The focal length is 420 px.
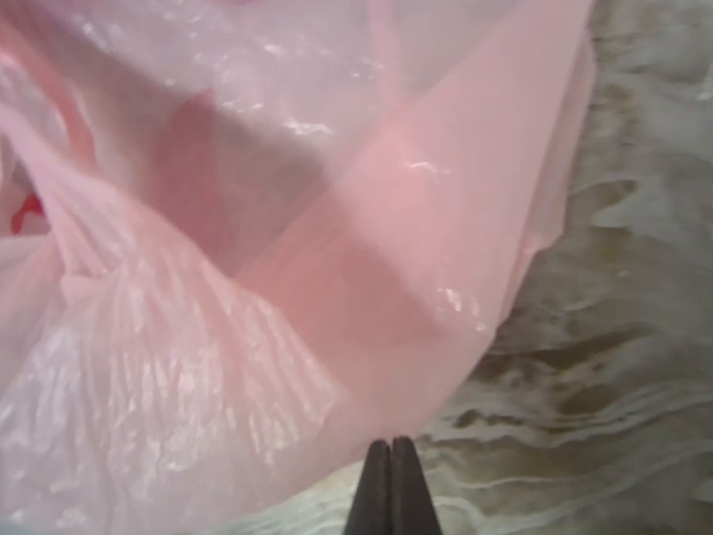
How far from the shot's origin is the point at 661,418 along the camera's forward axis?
14.3 centimetres

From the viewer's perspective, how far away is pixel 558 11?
0.477ft

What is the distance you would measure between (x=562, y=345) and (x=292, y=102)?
0.131 metres

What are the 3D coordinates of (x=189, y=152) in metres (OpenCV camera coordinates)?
(-0.063, -0.041, 0.161)

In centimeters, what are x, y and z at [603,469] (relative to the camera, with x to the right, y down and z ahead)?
(8.8, 6.6, 14.6)

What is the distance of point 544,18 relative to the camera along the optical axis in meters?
0.146

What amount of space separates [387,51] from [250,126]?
0.059 meters

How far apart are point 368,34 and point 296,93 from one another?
3.5cm

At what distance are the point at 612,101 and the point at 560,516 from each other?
142mm

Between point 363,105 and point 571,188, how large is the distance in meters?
0.083

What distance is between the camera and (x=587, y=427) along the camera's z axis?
0.147 m

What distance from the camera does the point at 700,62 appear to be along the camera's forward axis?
13.9cm

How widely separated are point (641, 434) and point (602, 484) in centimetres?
2.1

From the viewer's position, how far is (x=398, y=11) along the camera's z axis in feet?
0.499

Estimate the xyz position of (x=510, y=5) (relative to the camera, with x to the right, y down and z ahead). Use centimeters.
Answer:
(6.0, -9.5, 14.8)

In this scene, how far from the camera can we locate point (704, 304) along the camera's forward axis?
0.461ft

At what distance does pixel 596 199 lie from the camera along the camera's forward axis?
0.146 metres

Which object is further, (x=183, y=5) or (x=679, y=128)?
(x=183, y=5)

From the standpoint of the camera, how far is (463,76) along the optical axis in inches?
5.88

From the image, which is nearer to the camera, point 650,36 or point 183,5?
point 650,36
